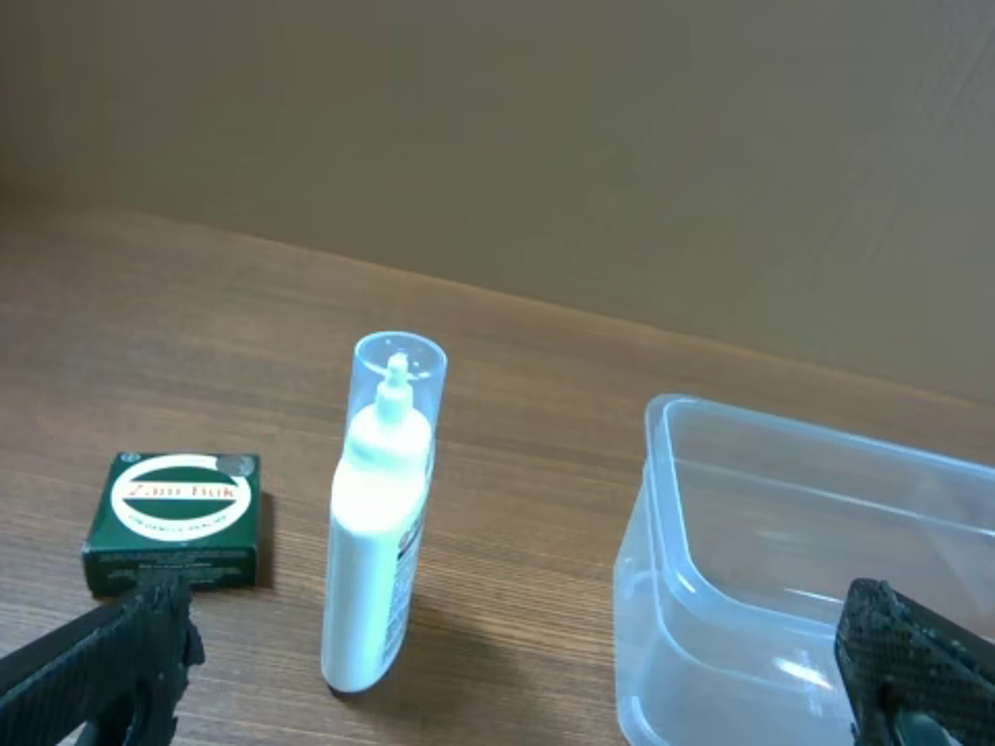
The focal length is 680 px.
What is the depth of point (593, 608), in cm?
31.9
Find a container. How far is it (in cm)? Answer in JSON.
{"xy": [788, 508], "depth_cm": 32.9}
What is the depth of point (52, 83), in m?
0.549
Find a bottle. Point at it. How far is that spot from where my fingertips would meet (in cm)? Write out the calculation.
Where the fingertips would meet: at (512, 613), depth ≈ 9.5 cm
Bottle: at (382, 475), depth ≈ 21.1 cm
Ahead = object depth - fingertip depth = 21.1 - 9.5 = 11.6 cm
Right of the fingertips ≈ -4.2 cm
Down from the fingertips ≈ -0.2 cm
Distance = √(ahead² + right² + down²) = √(11.6² + (-4.2)² + (-0.2)²) = 12.3 cm
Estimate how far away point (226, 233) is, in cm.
60.2
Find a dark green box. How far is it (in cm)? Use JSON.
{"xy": [175, 529], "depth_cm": 27.5}
